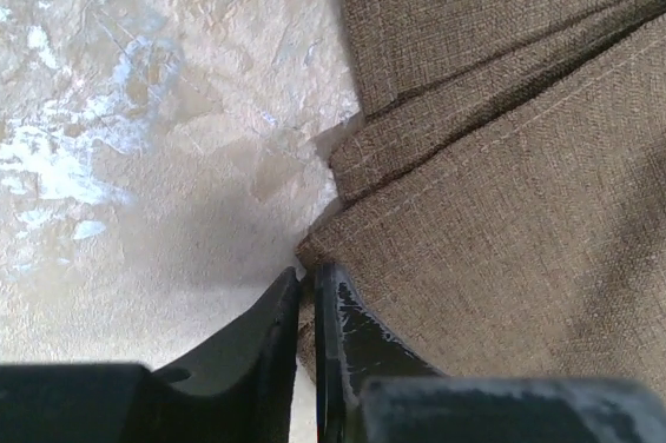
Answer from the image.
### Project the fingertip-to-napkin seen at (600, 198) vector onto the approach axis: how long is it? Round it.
About 2 cm.

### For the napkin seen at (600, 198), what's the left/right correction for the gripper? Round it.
About 9 cm right, I think.

